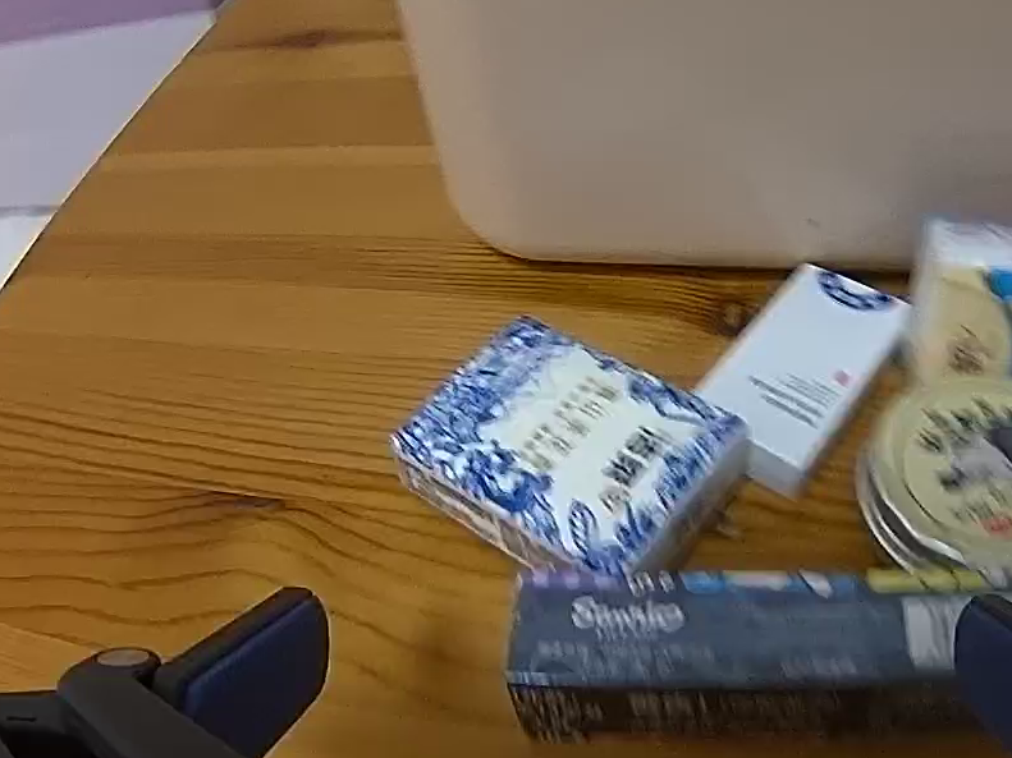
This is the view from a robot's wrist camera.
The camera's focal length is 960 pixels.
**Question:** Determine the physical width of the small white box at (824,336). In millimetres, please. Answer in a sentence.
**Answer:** The width across the small white box at (824,336) works out to 32 mm.

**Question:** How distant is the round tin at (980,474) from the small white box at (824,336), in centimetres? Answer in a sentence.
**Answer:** Measured point to point, the small white box at (824,336) and the round tin at (980,474) are 5.4 cm apart.

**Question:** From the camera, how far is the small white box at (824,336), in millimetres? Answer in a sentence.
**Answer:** The z-distance from the camera to the small white box at (824,336) is 227 mm.

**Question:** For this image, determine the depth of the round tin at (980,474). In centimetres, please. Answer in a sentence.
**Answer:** Looking through the camera, the round tin at (980,474) is about 19.0 cm away.

